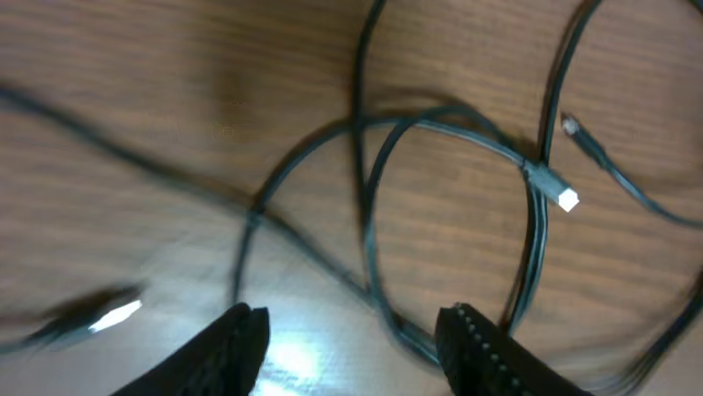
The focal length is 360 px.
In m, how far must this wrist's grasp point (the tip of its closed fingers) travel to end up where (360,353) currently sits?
0.102

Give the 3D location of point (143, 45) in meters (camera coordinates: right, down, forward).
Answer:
(-0.084, -0.061, 0.141)

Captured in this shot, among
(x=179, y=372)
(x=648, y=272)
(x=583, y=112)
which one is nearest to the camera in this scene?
(x=179, y=372)

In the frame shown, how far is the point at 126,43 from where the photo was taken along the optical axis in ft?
0.458

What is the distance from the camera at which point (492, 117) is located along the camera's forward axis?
184 millimetres

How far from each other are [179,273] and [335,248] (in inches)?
2.79

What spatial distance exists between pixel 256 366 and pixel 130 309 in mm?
95

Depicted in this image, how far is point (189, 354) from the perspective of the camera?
67 mm

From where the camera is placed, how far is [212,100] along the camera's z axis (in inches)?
5.93

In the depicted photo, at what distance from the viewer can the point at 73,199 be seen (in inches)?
5.63

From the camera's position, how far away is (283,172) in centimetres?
16.2

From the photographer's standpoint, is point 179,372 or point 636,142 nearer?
point 179,372

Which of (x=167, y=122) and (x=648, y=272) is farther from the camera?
(x=648, y=272)

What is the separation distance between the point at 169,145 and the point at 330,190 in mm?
71

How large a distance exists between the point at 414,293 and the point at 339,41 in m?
0.129

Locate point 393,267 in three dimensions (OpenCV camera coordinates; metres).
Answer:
(0.020, 0.035, 0.183)

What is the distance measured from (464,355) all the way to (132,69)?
0.155 meters

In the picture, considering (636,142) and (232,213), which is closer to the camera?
(232,213)

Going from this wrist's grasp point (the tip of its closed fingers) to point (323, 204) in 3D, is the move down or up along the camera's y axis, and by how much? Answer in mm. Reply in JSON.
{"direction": "up", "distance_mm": 31}

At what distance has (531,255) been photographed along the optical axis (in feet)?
0.661

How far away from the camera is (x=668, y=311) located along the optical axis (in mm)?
238

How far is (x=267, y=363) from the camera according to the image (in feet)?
0.570

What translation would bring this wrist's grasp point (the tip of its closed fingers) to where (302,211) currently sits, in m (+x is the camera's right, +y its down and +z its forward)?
(-0.023, -0.027, 0.072)

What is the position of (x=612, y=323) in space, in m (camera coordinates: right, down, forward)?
(0.166, 0.081, 0.227)

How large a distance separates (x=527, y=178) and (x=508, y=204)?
0.018m

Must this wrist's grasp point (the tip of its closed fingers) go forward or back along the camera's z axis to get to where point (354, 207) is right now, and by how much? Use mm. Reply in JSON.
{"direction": "forward", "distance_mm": 77}

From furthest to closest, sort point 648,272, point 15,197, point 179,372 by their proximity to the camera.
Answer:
point 648,272 > point 15,197 > point 179,372
